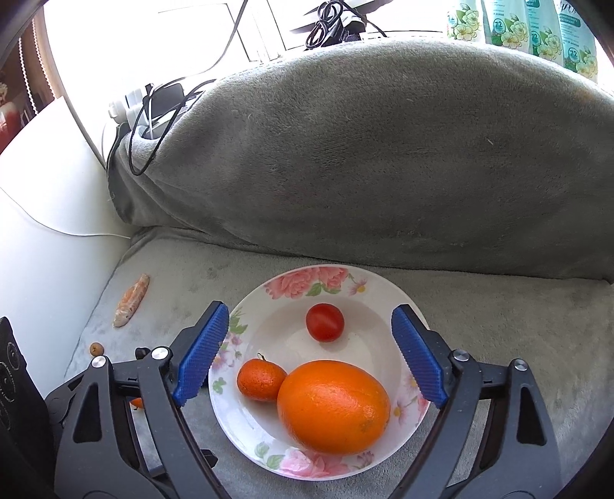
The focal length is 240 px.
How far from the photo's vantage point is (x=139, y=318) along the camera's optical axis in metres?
0.278

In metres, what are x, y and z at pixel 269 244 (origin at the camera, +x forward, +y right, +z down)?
(0.274, -0.045, 0.002)

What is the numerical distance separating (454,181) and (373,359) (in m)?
0.146

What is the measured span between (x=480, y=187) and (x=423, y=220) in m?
0.057

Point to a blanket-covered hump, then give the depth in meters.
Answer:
(384, 154), 0.139 meters

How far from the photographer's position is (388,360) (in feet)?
0.518

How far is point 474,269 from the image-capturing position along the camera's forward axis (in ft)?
0.617

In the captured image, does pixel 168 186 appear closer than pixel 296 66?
No

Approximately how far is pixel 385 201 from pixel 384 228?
36 mm

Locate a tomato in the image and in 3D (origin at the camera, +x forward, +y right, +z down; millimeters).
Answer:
(324, 321), at (177, 13, 62)

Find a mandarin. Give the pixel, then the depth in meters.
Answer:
(261, 379), 0.147 meters

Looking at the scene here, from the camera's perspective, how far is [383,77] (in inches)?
4.04

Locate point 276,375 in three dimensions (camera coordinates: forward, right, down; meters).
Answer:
(0.152, -0.024, 0.097)

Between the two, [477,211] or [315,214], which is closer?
[477,211]

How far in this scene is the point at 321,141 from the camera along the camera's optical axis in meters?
0.142

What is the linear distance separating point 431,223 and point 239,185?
0.164m

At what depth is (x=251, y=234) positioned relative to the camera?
279 mm

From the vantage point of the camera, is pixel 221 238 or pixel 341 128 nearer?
pixel 341 128

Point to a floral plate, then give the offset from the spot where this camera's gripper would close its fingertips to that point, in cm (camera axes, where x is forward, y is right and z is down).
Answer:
(392, 292), offset (4.8, 6.5, 0.3)

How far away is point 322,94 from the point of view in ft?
0.400

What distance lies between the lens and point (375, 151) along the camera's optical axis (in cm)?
13.9

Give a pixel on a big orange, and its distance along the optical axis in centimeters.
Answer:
(333, 407), 10.3 centimeters

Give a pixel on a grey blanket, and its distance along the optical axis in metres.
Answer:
(499, 315), 0.154 metres
